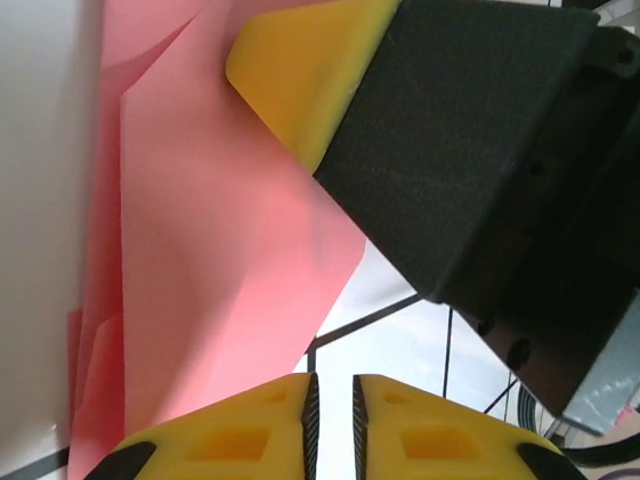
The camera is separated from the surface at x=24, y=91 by 8 centimeters.
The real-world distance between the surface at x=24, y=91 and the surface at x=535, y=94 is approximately 9 centimeters.
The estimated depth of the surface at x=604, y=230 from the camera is 8 centimeters.
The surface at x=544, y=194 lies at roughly 9 centimeters from the camera.
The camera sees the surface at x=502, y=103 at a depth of 7 centimeters.
